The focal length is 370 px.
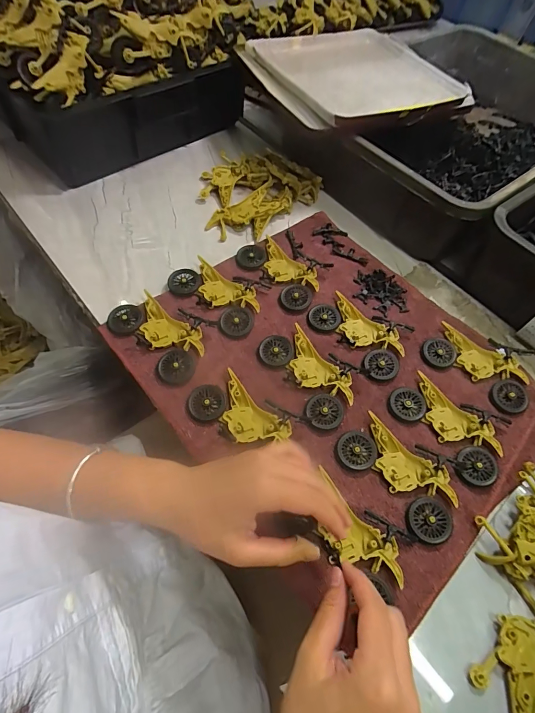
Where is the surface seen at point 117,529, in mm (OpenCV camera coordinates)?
(-140, 162, 344)

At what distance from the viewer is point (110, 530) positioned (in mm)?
334

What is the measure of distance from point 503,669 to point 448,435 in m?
0.180

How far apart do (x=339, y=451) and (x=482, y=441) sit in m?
0.142

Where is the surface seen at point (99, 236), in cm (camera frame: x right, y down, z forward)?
(-21.9, -15.6, 47.7)

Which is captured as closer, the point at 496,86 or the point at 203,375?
the point at 203,375

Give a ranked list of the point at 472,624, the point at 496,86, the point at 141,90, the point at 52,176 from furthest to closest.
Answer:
the point at 496,86 > the point at 52,176 > the point at 141,90 > the point at 472,624

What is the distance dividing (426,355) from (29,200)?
550 mm

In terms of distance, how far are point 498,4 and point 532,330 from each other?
93.3 cm

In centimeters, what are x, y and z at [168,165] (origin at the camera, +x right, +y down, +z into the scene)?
(-15.2, -29.2, 56.1)

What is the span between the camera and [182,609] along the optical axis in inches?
13.42

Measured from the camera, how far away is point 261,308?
42.5 cm

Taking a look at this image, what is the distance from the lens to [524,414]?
1.259ft

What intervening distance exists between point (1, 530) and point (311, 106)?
51.8cm

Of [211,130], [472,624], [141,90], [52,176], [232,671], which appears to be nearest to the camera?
[472,624]

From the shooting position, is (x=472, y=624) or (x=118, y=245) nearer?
(x=472, y=624)

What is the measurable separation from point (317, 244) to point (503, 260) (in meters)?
0.219

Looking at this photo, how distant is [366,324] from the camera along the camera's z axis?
0.423 metres

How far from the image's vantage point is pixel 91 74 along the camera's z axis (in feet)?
1.492

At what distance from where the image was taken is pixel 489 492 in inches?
13.42

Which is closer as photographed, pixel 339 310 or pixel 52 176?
pixel 339 310

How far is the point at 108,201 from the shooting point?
51.1 cm

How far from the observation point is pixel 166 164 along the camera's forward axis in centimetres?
56.2
